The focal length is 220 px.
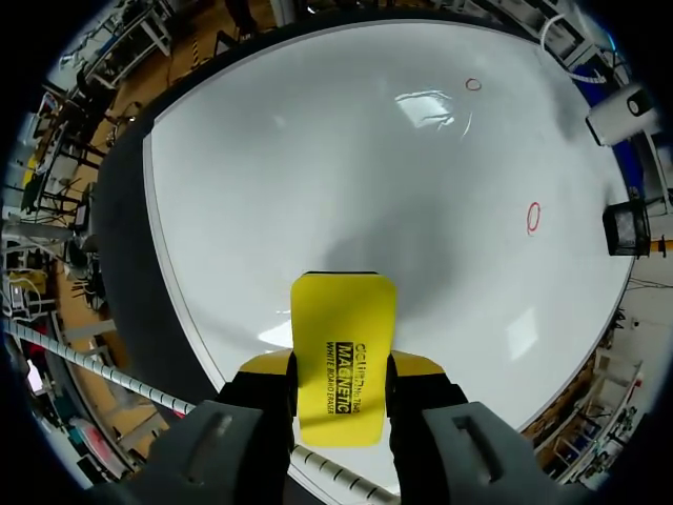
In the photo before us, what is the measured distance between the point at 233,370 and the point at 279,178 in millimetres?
168

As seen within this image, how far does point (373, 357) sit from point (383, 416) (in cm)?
3.7

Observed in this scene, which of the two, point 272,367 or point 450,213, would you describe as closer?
point 272,367

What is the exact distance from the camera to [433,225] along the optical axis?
0.159m

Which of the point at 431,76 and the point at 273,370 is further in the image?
the point at 431,76

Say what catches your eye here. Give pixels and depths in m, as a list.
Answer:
- yellow eraser (344, 317): 0.092 m

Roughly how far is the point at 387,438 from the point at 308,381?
128 millimetres

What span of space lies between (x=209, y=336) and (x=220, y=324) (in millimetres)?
18

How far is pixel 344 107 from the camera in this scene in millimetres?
163

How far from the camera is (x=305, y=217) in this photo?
16.1 centimetres

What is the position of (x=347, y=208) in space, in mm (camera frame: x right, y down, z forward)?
(4, -36, 161)

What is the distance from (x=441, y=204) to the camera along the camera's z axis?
0.523 feet

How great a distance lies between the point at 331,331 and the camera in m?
0.092

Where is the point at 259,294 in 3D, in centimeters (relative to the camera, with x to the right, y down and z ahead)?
(-6.4, 2.8, 16.1)

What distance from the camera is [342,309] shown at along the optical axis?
0.093 meters

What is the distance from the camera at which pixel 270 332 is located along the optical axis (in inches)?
6.29

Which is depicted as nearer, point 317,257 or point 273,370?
point 273,370

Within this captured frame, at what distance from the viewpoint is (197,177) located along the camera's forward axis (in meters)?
0.165
